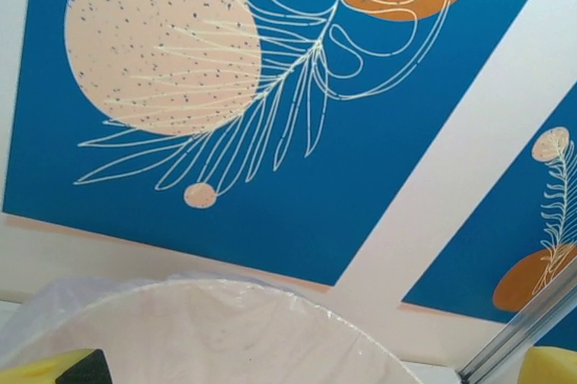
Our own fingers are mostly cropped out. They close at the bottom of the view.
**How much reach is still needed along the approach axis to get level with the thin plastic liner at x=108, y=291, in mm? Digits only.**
103

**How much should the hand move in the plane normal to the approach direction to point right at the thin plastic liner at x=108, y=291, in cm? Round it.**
10 left, then 5 down

